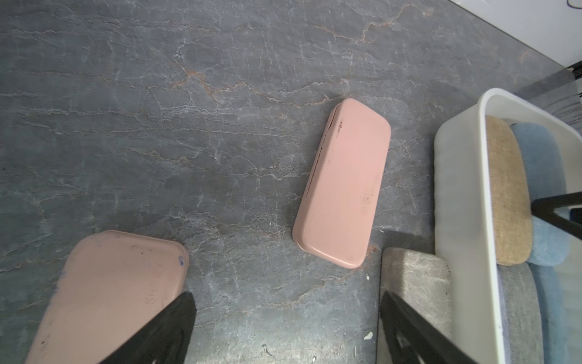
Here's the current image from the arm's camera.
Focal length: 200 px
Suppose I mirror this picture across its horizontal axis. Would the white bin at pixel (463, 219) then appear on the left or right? right
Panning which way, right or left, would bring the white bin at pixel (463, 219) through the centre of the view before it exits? right
